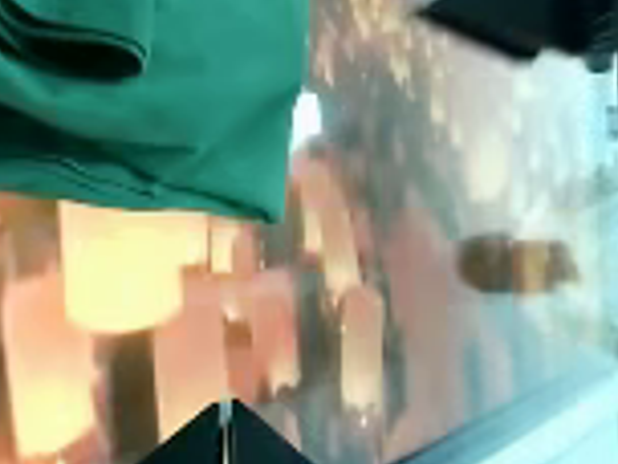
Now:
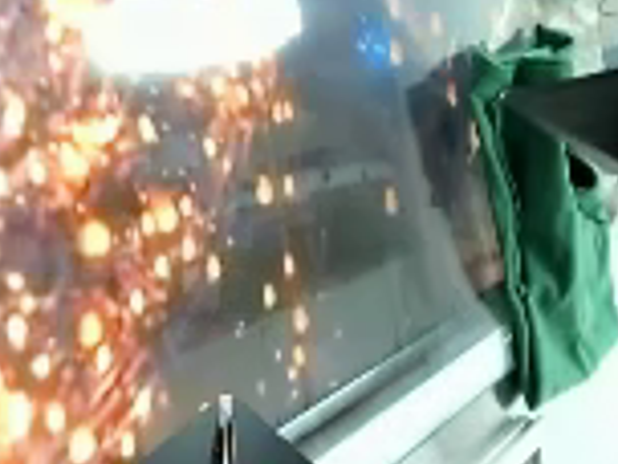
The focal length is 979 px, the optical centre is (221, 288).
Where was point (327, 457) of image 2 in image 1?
out of view
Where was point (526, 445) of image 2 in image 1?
out of view
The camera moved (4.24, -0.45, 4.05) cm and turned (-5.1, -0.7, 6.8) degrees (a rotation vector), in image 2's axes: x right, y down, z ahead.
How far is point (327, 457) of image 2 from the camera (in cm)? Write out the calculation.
Same point in image 1: out of view, so can't triangulate
Depth ≈ 62.4 cm
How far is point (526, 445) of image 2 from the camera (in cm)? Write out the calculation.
Same point in image 1: out of view, so can't triangulate
Depth ≈ 83.9 cm
